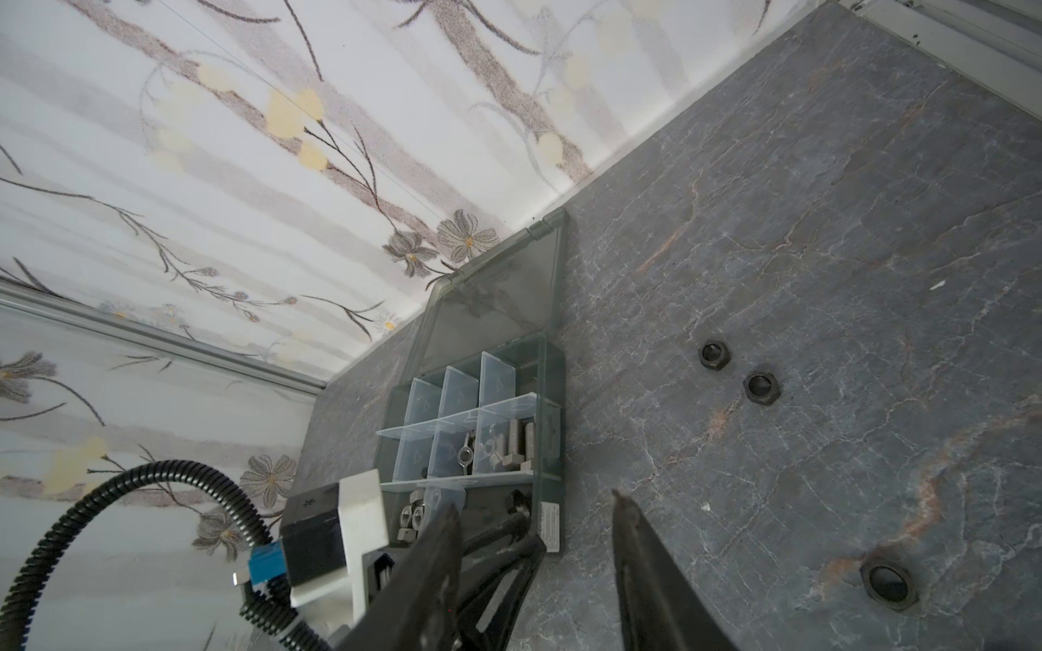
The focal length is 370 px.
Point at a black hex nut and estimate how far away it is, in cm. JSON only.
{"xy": [884, 577], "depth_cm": 19.9}
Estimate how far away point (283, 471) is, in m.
0.82
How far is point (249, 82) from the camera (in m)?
0.44
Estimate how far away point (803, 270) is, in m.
0.29
